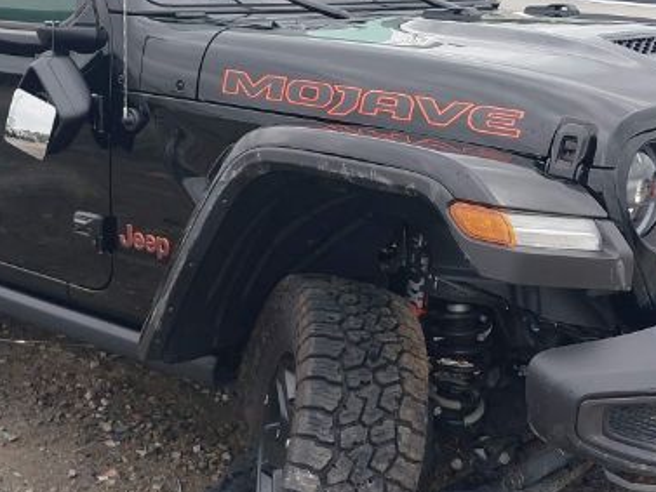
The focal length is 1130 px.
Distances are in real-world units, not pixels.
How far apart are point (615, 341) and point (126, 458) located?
2067mm

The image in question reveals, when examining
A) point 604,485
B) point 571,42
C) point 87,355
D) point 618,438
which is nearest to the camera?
point 618,438

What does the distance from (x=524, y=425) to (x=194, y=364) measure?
0.91 meters

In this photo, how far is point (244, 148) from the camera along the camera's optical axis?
257 centimetres

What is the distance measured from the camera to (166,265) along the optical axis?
10.1 feet

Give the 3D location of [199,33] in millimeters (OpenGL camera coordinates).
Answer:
(-342, 565, -2986)

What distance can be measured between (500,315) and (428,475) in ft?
3.48

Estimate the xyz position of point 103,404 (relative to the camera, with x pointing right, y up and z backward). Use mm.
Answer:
(-824, -579, -4189)

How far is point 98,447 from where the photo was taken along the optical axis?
3.87m

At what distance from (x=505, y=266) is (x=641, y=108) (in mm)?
498

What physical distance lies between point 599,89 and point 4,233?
6.56 feet

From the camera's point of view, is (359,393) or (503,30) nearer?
(359,393)

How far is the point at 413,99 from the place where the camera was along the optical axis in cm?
249

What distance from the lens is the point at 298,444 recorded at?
8.05ft

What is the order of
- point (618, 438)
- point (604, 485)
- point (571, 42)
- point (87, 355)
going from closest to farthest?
1. point (618, 438)
2. point (571, 42)
3. point (604, 485)
4. point (87, 355)

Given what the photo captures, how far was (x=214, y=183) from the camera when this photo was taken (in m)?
2.66

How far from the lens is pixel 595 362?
218 centimetres

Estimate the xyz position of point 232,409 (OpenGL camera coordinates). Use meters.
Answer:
(-0.34, -0.58, -4.09)

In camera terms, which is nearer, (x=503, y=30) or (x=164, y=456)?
(x=503, y=30)

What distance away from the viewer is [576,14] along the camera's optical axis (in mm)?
3683

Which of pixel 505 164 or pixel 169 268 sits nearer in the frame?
pixel 505 164

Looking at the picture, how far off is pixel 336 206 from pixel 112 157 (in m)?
0.77

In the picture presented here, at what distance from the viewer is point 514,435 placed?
284 centimetres
